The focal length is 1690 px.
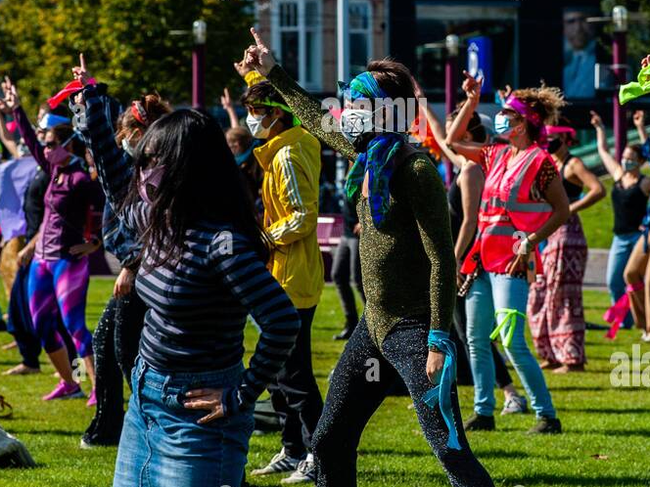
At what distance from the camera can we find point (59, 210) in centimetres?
1122

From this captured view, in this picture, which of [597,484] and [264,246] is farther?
[597,484]

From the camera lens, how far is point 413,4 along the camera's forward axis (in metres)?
47.2

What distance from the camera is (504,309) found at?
1003cm

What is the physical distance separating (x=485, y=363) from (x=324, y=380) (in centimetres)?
256

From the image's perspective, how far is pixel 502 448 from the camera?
980 cm

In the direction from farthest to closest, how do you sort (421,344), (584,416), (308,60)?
1. (308,60)
2. (584,416)
3. (421,344)

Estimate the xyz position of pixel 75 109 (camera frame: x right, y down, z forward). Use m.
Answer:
(-1.06, -0.57, 7.21)

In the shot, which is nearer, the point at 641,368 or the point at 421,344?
the point at 421,344

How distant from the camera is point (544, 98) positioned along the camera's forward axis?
10589 mm

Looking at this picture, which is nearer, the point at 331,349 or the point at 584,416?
the point at 584,416

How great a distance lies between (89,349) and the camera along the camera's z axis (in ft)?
39.1

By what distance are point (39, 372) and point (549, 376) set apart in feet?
13.1

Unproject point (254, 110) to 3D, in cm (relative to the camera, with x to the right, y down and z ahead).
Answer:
(-36, -68, 862)

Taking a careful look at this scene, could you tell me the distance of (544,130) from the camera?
11.2 m

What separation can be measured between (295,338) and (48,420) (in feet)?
21.1

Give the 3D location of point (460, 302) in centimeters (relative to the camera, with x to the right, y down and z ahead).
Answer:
(96, 42, 1197)

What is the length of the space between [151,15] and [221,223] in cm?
3490

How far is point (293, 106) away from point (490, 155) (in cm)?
413

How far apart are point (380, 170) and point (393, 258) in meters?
0.34

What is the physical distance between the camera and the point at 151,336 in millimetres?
4918

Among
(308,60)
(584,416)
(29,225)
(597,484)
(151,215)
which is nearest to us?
(151,215)

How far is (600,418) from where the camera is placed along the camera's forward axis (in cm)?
1101
